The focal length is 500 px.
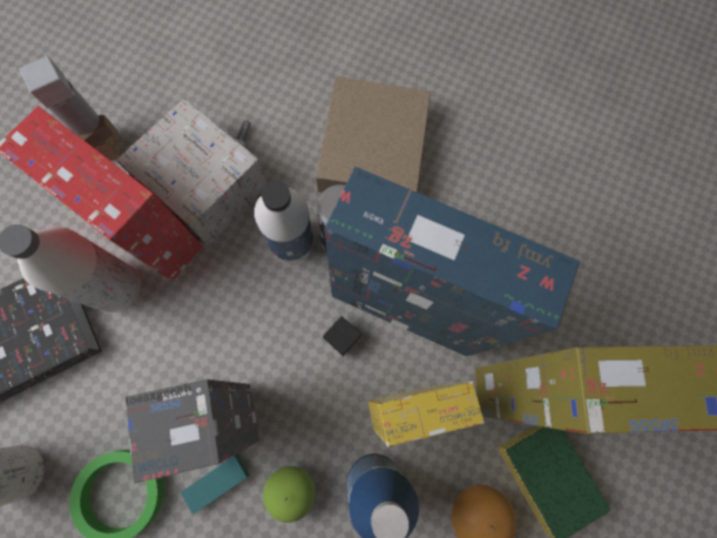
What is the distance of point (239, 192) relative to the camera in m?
0.643

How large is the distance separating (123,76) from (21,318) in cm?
37.2

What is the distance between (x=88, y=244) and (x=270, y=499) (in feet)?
1.117

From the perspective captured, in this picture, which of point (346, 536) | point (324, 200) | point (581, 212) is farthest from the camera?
point (581, 212)

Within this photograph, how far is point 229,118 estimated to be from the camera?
2.374ft

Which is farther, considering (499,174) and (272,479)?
(499,174)

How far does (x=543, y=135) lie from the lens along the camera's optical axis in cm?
73.3

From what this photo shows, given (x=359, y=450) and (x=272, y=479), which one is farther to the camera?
(x=359, y=450)

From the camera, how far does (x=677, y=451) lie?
631 millimetres

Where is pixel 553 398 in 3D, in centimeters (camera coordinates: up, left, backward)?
(-10.6, -15.9, -40.9)

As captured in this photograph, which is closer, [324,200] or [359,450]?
[324,200]

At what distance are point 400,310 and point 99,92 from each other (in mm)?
551

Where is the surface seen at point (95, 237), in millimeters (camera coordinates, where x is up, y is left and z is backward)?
(42, 355, -674)

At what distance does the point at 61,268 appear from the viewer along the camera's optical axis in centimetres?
49.7

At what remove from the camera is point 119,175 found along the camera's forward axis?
0.499 meters

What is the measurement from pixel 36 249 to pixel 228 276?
239 mm

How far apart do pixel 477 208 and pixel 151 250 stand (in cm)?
42.8

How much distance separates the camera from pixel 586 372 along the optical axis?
36.2 centimetres

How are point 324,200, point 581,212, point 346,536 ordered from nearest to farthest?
1. point 324,200
2. point 346,536
3. point 581,212

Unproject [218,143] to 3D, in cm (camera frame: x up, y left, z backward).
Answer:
(15.7, 17.5, -62.4)

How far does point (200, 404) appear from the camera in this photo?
0.428m

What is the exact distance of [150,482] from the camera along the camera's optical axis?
58.0cm

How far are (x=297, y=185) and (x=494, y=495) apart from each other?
0.463 m
